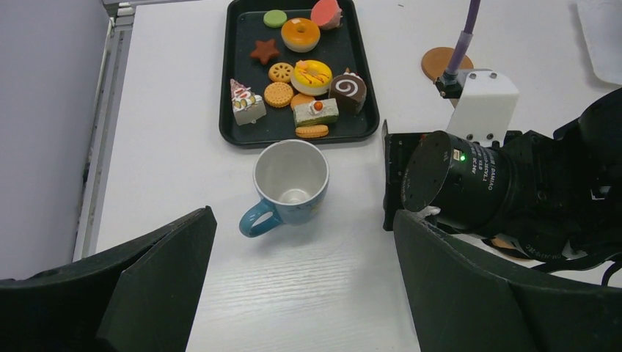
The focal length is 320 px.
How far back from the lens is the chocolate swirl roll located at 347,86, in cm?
49 cm
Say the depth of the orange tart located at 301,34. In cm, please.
55 cm
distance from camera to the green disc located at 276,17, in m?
0.59 m
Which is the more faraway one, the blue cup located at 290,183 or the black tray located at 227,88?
the black tray
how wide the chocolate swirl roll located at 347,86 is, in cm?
5 cm
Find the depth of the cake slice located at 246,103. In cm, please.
46 cm
